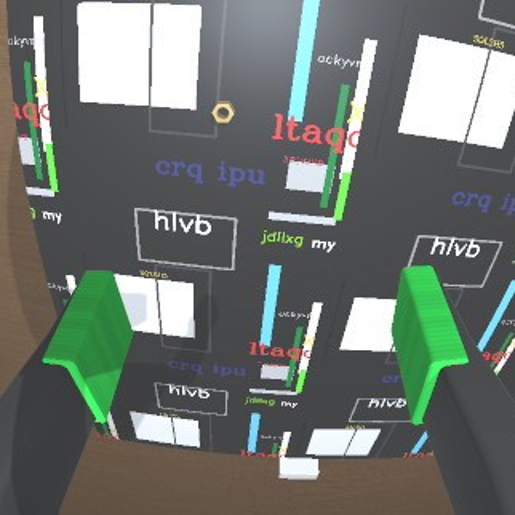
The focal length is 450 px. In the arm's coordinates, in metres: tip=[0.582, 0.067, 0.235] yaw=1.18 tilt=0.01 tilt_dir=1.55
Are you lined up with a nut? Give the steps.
Nut: at (223, 117)
Spot straight below the gripper: (272, 91)
Gap right in the image ~ -0.033 m
Gap up in the image ~ -0.016 m
Image right, in the arm's axes = (cos(yaw), sin(yaw)) = (cos(1.18), sin(1.18)) = (0.381, 0.925)
Image up, in the arm's axes = (-sin(yaw), cos(yaw)) = (-0.925, 0.381)
Move = gap right * image right + gap up * image up = -0.033 * (0.381, 0.925) + (-0.016) * (-0.925, 0.381) = (0.002, -0.037) m
Target = tip + move = (0.582, 0.067) + (0.002, -0.037) = (0.584, 0.030) m
Distance to move = sqrt(0.002**2 + (-0.037)**2) = 0.037 m
Lined up (within 0.02 m)? 0.037 >= 0.02, so no
